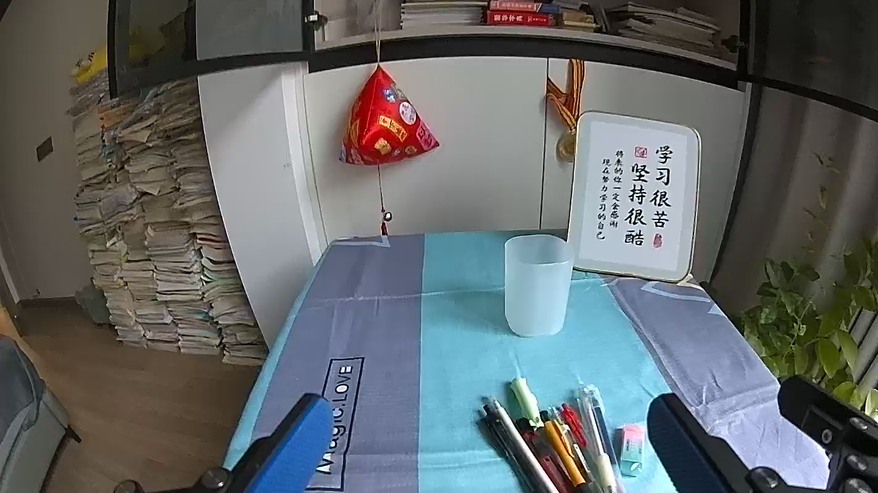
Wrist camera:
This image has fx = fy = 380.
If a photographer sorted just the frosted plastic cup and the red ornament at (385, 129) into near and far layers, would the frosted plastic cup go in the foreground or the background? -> The foreground
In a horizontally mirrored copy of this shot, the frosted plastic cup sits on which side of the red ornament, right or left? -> Left
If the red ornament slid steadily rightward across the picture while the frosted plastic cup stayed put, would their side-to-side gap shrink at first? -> Yes
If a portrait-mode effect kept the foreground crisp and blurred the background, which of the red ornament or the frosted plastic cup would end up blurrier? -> The red ornament
